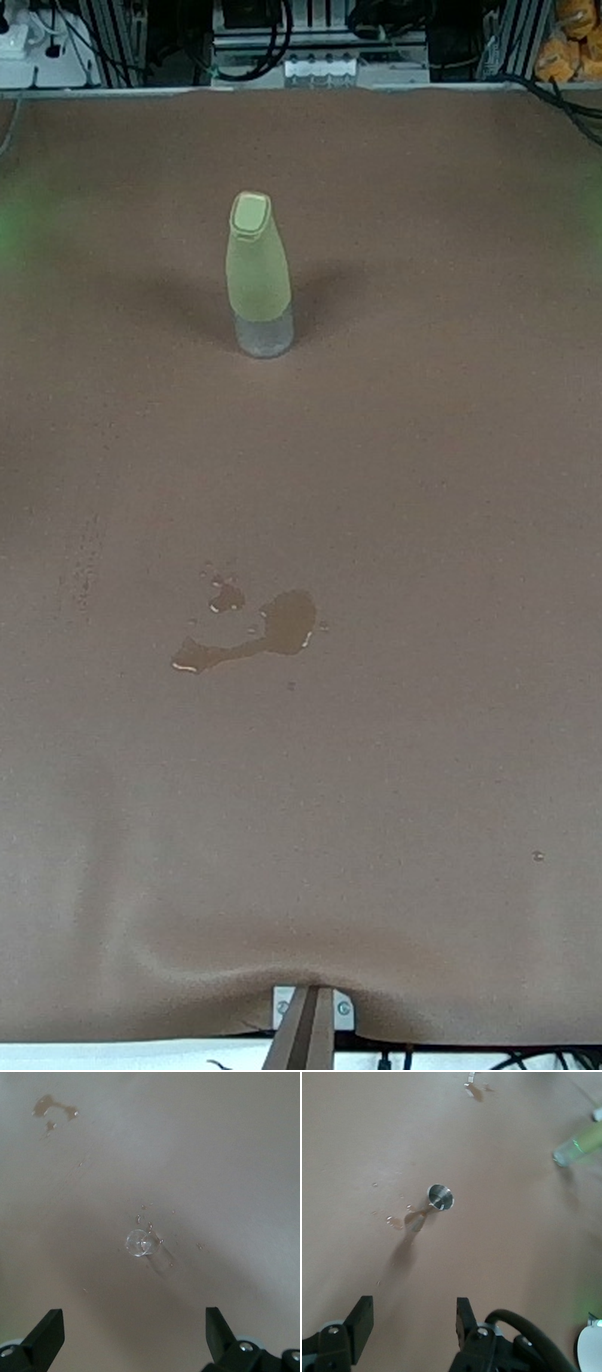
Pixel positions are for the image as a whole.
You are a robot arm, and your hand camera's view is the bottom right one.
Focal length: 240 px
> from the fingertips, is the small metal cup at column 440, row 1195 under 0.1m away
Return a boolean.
false
